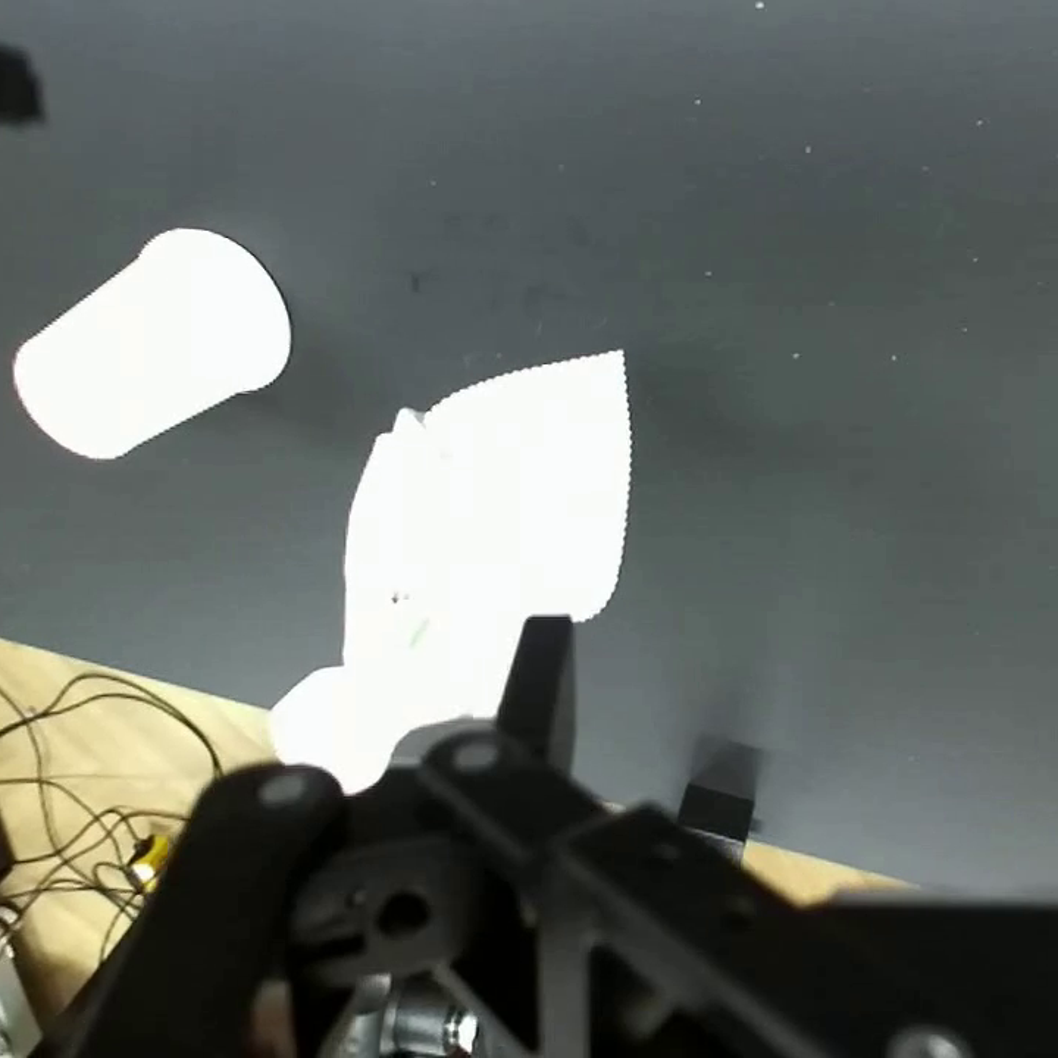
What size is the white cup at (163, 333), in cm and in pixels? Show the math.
True size ≈ 13.1 cm
Edges: (22, 402), (272, 281)
Apparent size = √((272 - 22)² + (402 - 281)²) = 278 px
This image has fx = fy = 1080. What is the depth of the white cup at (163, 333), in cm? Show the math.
Depth = focal length × true size / apparent size = 1080 × 13.1 / 278 = 50.9 cm
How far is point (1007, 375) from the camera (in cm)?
49.5
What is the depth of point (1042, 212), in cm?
45.3
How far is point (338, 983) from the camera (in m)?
0.111
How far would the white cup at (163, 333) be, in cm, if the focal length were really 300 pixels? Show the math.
Depth = focal length × true size / apparent size = 300 × 13.1 / 278 = 14.1 cm
